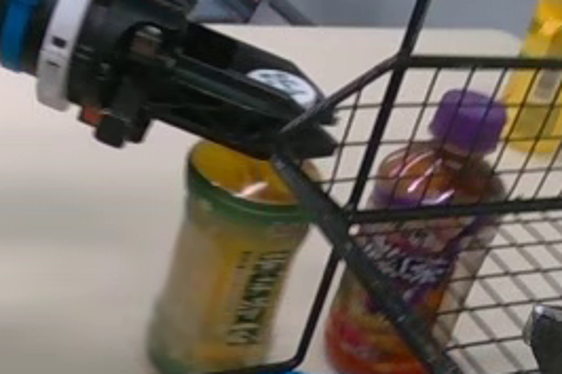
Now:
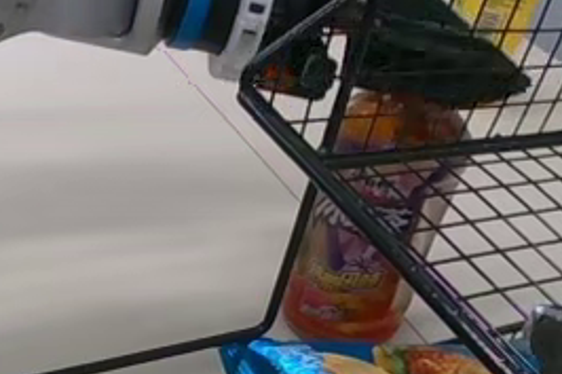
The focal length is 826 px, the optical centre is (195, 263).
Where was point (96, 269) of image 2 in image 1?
[152, 298]
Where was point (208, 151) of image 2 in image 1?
hidden
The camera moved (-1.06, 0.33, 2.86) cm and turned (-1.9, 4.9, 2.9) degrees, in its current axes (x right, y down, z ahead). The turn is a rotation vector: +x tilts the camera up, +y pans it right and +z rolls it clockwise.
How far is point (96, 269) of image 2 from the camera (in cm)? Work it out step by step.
Match in image 1: (152, 298)
Lens distortion: small
Corrected for the turn = (152, 298) rotated by (1.9, -4.9, -2.9) degrees = (82, 275)
Disparity in x = 82 - 96 = -14 px
Pixels from centre = 82 - 195 = -113 px
Depth = (focal length * move right - pixels from centre * move ahead) / disparity = (826 * (-1.06) - (-113) * 2.86) / (-14) = (-875.56 - (-323.18)) / (-14) = -552.38 / (-14) = 39.5 cm
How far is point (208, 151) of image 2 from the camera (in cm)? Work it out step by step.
Match in image 1: hidden, so can't triangulate
Depth ≈ 49.8 cm
